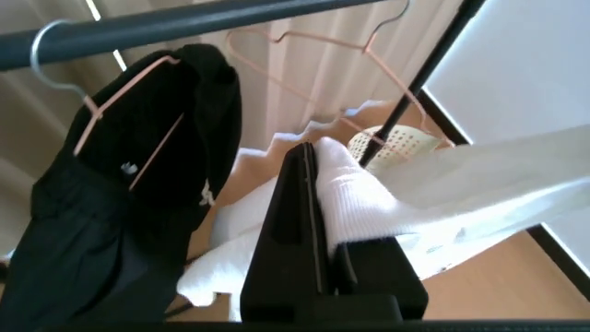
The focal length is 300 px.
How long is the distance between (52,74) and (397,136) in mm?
1261

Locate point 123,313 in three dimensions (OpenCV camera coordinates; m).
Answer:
(-0.266, 0.231, 0.468)

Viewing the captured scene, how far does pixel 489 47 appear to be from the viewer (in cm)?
133.8

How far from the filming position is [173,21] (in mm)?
248

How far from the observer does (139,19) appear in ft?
0.790

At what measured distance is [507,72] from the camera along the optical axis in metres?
1.307

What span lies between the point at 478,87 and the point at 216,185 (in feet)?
4.602

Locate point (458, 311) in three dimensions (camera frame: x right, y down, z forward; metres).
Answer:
(0.703, 0.619, 1.273)

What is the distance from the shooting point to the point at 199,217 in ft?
1.968

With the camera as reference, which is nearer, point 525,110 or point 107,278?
point 107,278

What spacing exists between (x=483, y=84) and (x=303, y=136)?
0.897 metres

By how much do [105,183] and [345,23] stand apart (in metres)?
0.966

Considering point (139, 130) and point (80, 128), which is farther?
point (139, 130)

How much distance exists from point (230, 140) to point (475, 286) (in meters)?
1.316

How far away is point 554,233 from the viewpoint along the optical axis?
1359 mm

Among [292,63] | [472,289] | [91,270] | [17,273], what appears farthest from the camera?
[472,289]

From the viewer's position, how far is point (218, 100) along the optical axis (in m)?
0.505

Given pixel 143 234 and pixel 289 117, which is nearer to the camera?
pixel 143 234

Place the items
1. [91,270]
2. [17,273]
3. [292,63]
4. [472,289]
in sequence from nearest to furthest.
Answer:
[17,273] → [91,270] → [292,63] → [472,289]

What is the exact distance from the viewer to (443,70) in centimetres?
159.1

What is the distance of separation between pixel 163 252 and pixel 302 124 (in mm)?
1156

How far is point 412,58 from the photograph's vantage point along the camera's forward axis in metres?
1.482

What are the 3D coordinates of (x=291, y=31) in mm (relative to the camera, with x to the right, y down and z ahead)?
(-4, -421, 952)
